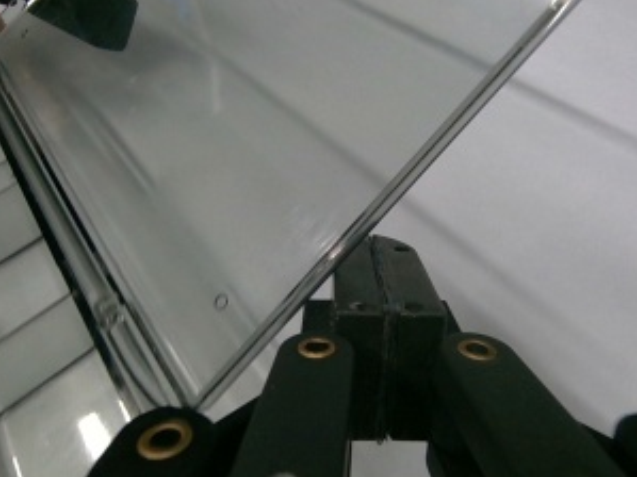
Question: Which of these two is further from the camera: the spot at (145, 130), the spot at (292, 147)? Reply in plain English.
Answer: The spot at (145, 130) is deeper.

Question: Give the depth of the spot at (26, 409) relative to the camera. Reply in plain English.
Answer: 13.9 centimetres, roughly.

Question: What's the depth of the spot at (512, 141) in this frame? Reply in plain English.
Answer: Its depth is about 16.6 centimetres.

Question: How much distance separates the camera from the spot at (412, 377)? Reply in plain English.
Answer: The spot at (412, 377) sits about 7.1 centimetres away.

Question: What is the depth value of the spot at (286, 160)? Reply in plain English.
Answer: Somewhere near 17.6 centimetres.

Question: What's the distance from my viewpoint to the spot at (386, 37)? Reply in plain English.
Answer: Looks like 20.8 centimetres.

